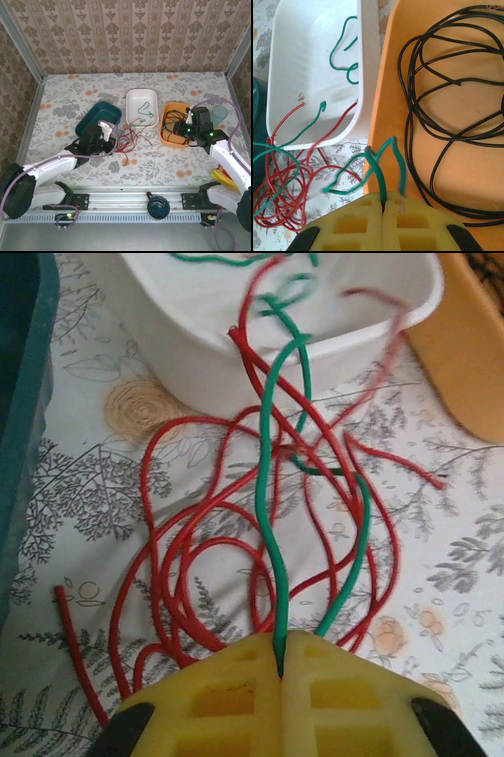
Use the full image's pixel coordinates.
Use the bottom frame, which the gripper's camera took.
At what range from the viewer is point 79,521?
0.583 feet

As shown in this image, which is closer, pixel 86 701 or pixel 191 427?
pixel 86 701

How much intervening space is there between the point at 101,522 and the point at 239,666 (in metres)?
0.124

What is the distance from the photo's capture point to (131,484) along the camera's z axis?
0.190 m

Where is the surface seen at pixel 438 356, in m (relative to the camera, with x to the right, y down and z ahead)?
(0.118, -0.095, 0.252)

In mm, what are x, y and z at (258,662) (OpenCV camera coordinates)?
(1, 30, 77)

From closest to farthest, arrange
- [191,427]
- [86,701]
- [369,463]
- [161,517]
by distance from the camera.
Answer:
[86,701], [161,517], [191,427], [369,463]

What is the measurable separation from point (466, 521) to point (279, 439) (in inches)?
4.78

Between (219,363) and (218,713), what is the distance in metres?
0.133

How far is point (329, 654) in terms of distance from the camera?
0.078 metres

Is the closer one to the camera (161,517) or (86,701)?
(86,701)

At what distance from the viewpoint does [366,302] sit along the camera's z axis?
0.253 meters

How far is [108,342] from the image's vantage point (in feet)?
0.710

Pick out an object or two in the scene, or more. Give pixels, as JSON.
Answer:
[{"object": "white tub", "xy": [209, 326]}]

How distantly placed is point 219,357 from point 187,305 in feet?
0.320

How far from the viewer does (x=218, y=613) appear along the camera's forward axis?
0.177 m

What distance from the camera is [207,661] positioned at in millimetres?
78

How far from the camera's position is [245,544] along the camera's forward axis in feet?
0.623
